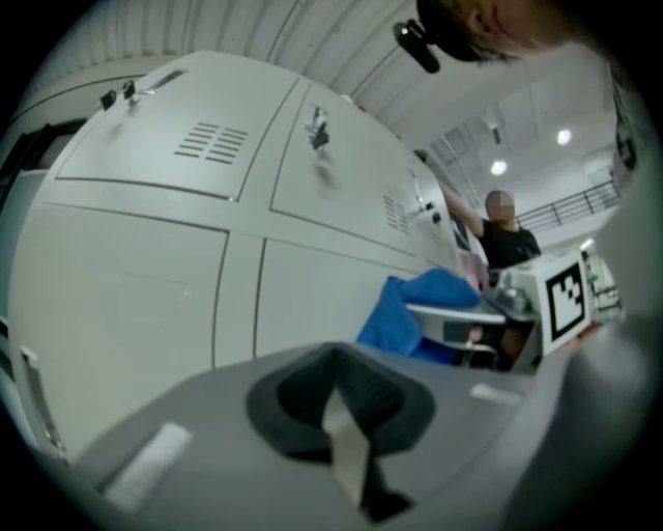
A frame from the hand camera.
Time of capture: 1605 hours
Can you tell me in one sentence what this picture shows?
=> A fisheye view from a gripper shows pale cabinets with vents and handles, a bright blue item, a white box with a black-and-white square marker, and people in a brightly lit indoor space.
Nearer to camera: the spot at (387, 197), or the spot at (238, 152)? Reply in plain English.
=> It's the spot at (238, 152).
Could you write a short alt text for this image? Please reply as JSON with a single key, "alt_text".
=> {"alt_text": "Fisheye view of pale metal-looking cabinets, with a person in a black top and a marker-covered white box to the right"}
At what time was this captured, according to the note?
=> 1605 hours
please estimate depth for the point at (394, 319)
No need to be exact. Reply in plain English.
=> Somewhere near 137 mm.
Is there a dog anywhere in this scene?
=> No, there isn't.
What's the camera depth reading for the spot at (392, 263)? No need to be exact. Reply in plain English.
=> The depth is 224 mm.
